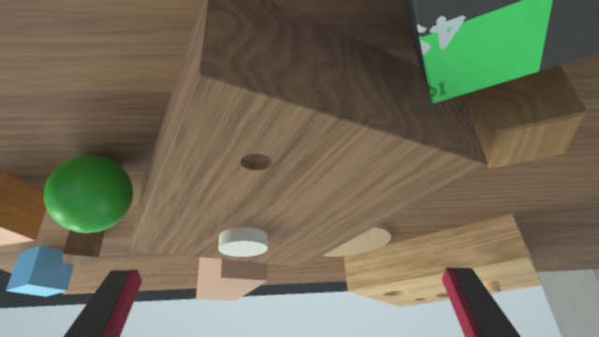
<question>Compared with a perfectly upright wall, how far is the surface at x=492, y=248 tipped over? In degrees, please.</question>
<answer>0</answer>
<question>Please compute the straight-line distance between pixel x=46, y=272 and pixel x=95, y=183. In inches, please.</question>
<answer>8</answer>
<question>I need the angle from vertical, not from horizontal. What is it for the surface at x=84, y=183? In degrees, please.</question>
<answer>12</answer>
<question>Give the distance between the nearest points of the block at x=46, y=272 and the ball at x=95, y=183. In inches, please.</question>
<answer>6</answer>
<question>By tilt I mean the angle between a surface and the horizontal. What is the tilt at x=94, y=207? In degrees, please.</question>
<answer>49</answer>
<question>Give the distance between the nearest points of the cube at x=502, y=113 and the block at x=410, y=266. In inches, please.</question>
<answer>7</answer>
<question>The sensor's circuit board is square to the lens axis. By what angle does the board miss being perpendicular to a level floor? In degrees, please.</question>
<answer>31</answer>
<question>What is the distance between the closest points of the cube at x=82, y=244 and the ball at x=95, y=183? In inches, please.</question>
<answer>3</answer>
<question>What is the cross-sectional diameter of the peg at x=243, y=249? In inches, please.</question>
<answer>1</answer>
